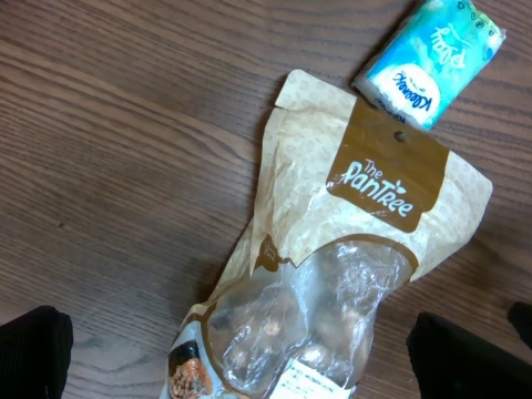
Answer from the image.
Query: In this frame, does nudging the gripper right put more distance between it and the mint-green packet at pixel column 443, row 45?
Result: no
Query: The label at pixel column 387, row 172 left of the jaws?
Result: no
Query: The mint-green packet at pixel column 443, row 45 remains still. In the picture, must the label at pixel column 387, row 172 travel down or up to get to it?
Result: up
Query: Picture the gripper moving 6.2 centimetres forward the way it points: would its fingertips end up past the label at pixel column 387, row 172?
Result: no
